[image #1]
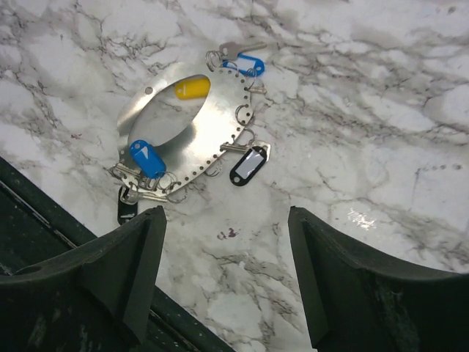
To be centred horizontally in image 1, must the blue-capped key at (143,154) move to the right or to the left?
right

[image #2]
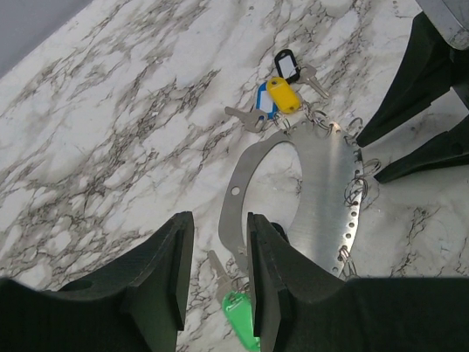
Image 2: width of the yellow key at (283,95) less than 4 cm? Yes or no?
yes

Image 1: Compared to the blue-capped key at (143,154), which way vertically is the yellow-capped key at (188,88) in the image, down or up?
up

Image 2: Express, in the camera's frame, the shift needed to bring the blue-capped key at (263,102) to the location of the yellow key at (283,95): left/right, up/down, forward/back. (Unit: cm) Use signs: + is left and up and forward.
(-1.8, 0.5, -1.1)

